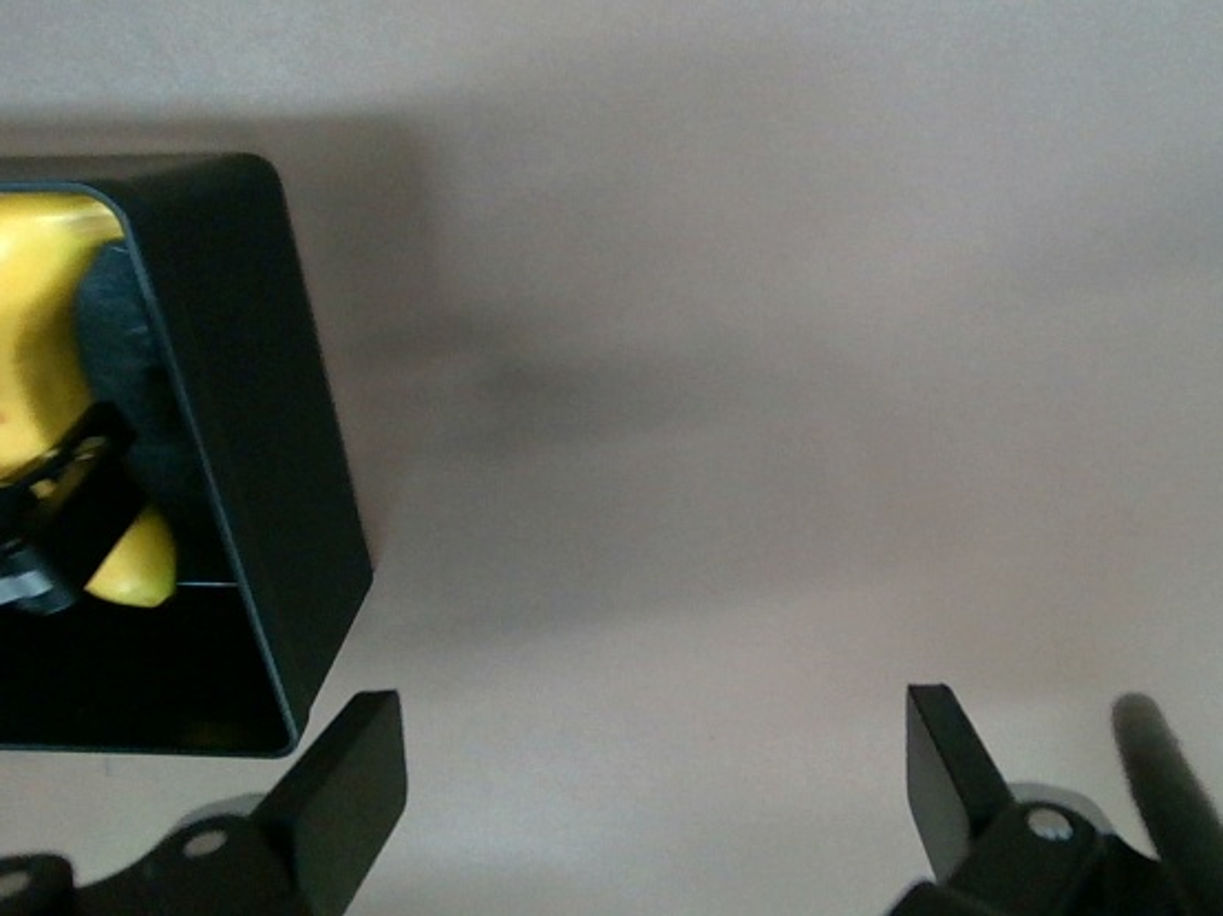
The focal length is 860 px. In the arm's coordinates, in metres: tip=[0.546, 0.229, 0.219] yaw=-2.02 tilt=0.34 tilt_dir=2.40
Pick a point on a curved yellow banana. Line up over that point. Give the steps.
Curved yellow banana: pixel (51, 232)
Where the gripper would land: (731, 315)
Error right in the picture ~ -0.223 m
Error up in the picture ~ 0.052 m
Picture right, in the arm's axes = (cos(yaw), sin(yaw)) = (cos(-2.02), sin(-2.02)) = (-0.434, -0.901)
Picture up, in the arm's axes = (-sin(yaw), cos(yaw)) = (0.901, -0.434)
Move = error right * picture right + error up * picture up = -0.223 * (-0.434, -0.901) + 0.052 * (0.901, -0.434) = (0.144, 0.178) m
Goal = tip + move = (0.546, 0.229) + (0.144, 0.178) = (0.690, 0.407) m
Distance to move = sqrt(0.144**2 + 0.178**2) = 0.229 m
Lined up already (within 0.02 m)? 0.229 >= 0.02, so no
